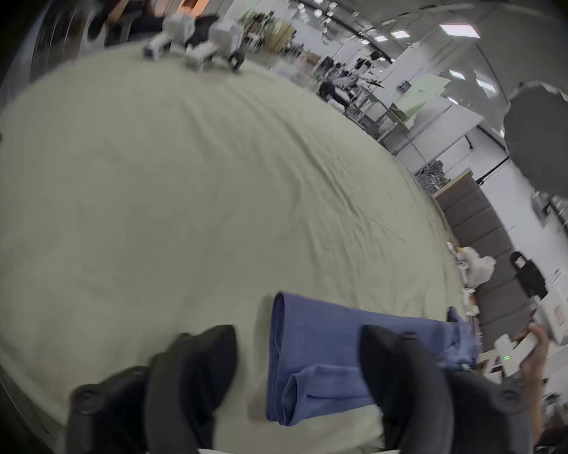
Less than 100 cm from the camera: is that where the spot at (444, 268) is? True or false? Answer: True.
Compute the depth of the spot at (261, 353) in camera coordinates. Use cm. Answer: 14.5 cm.
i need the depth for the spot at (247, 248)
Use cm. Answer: 19.7 cm.
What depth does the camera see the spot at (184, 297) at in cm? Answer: 14.0 cm.
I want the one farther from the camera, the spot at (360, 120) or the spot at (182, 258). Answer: The spot at (360, 120).
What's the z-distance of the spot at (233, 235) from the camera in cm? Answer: 19.8 cm.
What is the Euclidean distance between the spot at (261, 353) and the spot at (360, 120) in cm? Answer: 473.6 cm.
